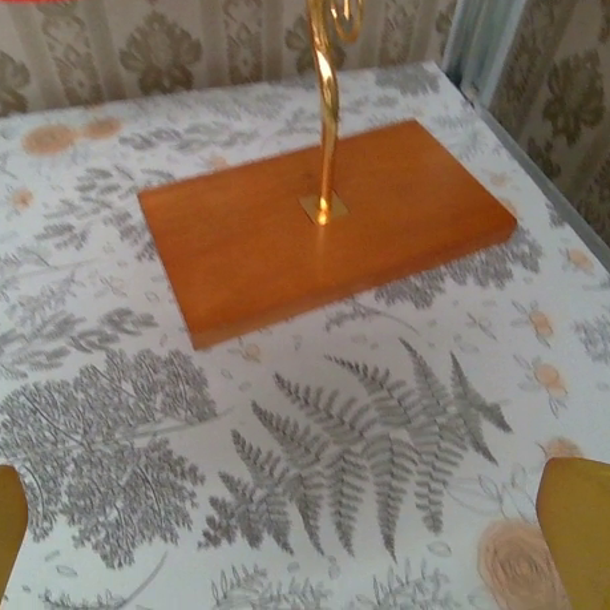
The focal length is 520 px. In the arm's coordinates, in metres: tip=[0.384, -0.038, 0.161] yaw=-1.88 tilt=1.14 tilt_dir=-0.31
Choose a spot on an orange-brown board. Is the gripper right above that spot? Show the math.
Orange-brown board: at (326, 225)
Going straight down, the gripper lands: below the image
Error right in the image ≈ 0.029 m
Error up in the image ≈ 0.204 m
Image right, in the arm's axes = (cos(yaw), sin(yaw)) = (cos(-1.88), sin(-1.88)) = (-0.304, -0.953)
Image up, in the arm's axes = (-sin(yaw), cos(yaw)) = (0.953, -0.304)
Move = error right × image right + error up × image up = 0.029 × (-0.304, -0.953) + 0.204 × (0.953, -0.304) = (0.186, -0.090) m
Target = tip + move = (0.384, -0.038) + (0.186, -0.090) = (0.570, -0.128) m
Length of the move = √(0.186² + (-0.090)²) = 0.207 m
Lined up (within 0.02 m)? 0.207 ≥ 0.02, so no
